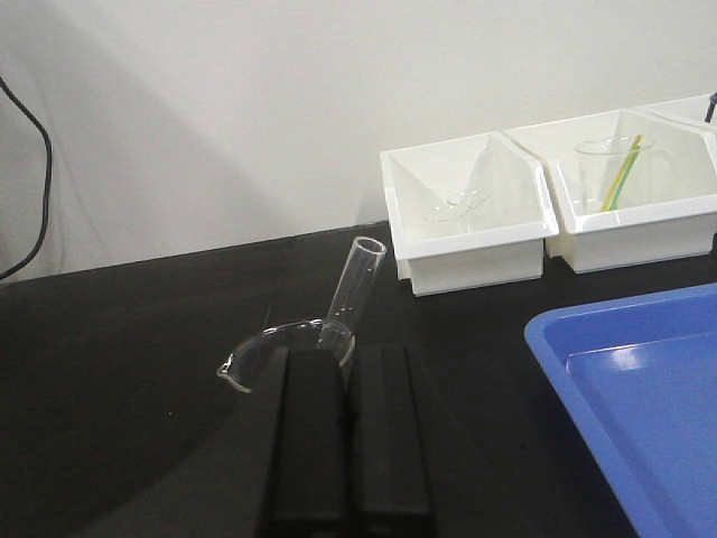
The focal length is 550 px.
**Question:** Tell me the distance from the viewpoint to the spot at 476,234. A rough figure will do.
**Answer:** 53 cm

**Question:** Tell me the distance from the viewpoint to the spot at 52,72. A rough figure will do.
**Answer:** 76 cm

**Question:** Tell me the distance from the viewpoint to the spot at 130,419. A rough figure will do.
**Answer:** 47 cm

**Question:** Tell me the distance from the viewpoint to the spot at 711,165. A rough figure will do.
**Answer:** 52 cm

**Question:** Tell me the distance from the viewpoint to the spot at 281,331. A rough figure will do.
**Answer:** 37 cm

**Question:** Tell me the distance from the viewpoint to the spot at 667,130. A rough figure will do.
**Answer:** 58 cm

